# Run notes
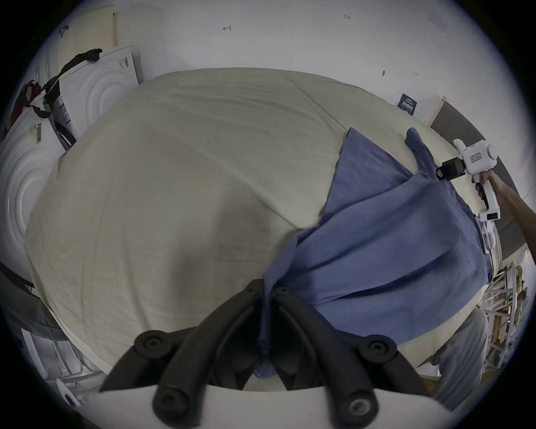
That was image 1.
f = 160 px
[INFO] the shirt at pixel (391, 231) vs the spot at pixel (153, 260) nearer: the spot at pixel (153, 260)
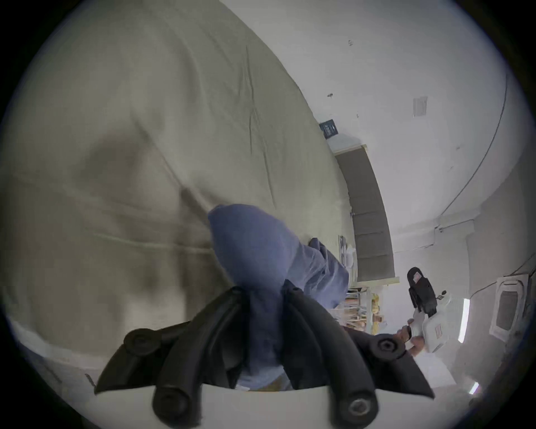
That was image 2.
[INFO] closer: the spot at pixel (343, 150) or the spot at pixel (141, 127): the spot at pixel (141, 127)
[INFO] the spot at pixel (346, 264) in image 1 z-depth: 0.124 m
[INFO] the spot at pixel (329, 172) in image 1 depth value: 0.177 m
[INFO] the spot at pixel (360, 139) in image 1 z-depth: 0.221 m
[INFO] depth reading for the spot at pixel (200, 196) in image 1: 0.145 m
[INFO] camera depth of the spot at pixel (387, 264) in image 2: 0.856 m
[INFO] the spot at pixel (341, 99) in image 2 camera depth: 0.880 m
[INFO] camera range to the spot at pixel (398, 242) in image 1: 0.133 m
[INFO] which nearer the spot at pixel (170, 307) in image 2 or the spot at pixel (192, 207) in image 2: the spot at pixel (170, 307) in image 2
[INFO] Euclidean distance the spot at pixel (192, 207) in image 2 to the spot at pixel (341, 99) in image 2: 1.286 m
